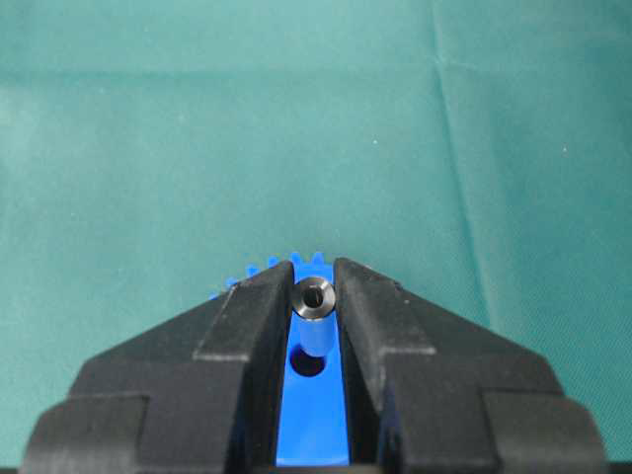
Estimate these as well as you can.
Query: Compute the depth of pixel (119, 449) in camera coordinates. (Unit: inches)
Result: It's roughly 2.8 in from the lens.
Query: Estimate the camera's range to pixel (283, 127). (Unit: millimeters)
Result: The camera is 283 mm from pixel (283, 127).
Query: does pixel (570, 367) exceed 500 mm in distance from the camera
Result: No
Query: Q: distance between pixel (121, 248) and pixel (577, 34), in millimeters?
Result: It comes to 230 mm.
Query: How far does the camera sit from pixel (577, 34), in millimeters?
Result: Around 303 mm.
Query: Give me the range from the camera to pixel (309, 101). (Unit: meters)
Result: 0.287 m or so.
